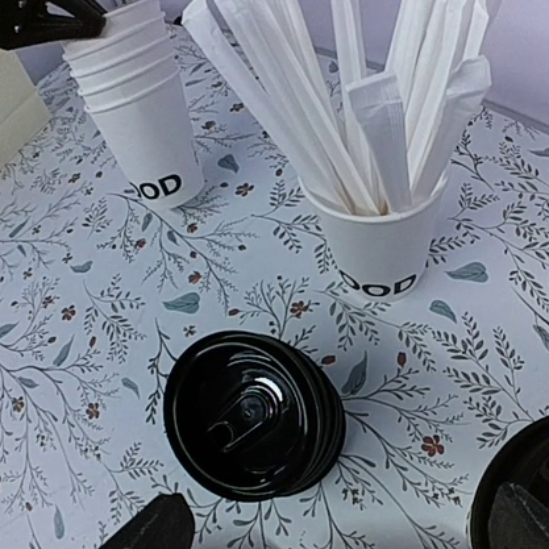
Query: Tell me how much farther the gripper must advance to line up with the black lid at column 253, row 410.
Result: 119 millimetres
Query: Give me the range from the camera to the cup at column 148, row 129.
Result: 325 millimetres
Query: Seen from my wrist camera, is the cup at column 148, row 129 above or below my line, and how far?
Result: up by 64 millimetres
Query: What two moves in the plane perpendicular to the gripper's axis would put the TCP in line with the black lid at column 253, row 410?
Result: left by 43 millimetres and down by 69 millimetres
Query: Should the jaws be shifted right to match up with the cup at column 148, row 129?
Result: no
